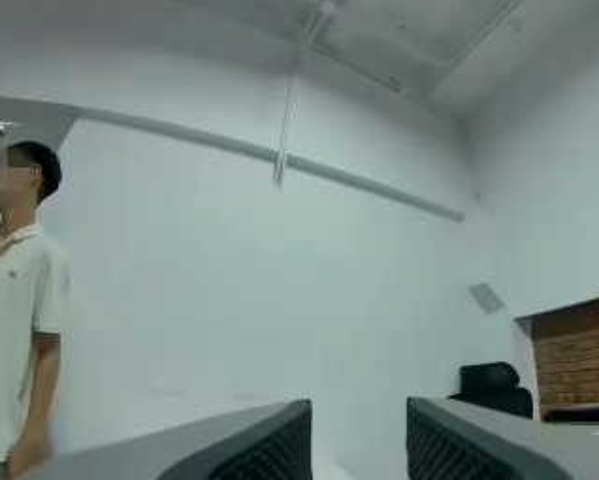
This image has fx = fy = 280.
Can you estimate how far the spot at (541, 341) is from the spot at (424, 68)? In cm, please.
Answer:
226.0 cm
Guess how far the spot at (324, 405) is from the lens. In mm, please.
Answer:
1046 mm
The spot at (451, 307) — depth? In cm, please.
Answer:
144.2 cm
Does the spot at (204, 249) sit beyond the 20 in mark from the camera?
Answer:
yes
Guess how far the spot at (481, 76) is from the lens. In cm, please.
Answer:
183.8 cm
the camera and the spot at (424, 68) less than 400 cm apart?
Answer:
yes
